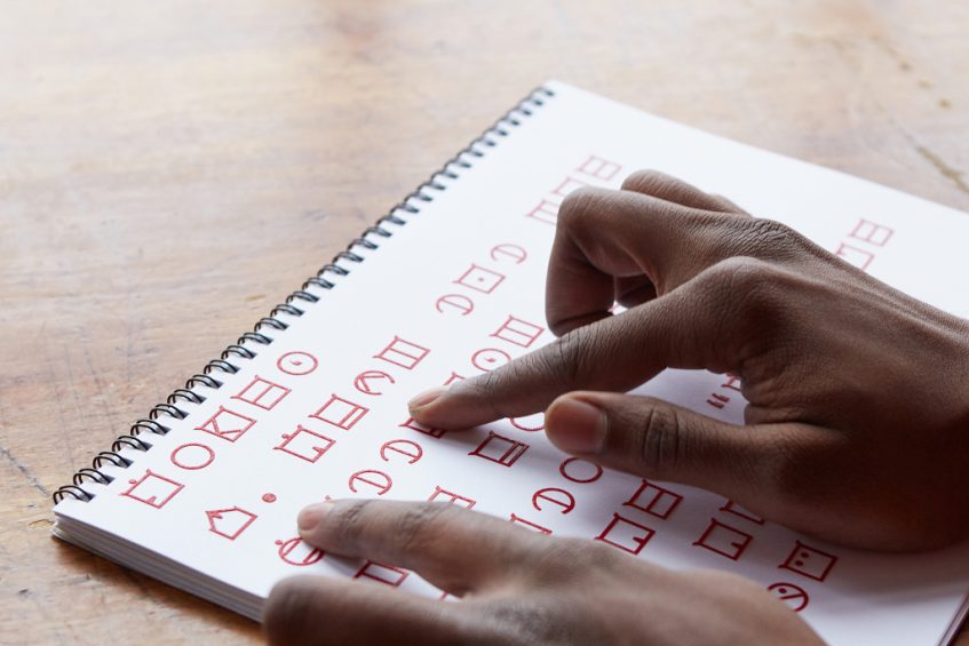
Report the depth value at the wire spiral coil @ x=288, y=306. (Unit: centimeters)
53.6 cm.
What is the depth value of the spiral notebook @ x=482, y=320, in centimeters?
54.1 cm from the camera.
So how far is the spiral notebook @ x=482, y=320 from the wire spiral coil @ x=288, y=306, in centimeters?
They're about 5.5 cm apart.
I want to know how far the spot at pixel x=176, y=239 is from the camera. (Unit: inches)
22.6 in or so.
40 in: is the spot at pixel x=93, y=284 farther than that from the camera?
Nope
